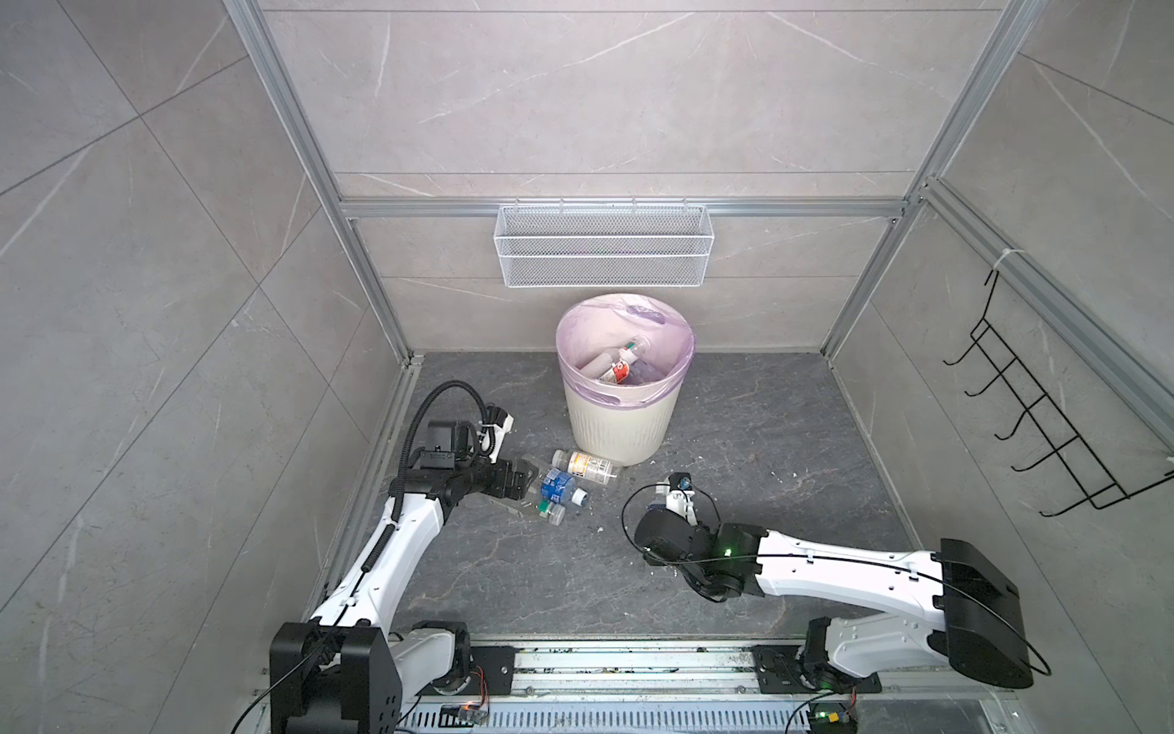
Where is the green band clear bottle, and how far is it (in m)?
(556, 514), 0.886 m
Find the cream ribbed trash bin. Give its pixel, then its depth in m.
(638, 436), 0.900 m
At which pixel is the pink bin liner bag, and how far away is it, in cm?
(614, 349), 97.9 cm
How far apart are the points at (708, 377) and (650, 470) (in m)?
0.323
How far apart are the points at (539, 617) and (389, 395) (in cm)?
72.4
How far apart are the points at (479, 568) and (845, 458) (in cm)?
83.9
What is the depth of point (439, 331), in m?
1.208
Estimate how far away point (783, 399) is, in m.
1.132
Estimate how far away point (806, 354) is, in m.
1.251
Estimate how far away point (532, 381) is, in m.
1.167
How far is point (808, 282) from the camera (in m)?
1.105
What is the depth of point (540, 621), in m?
0.803
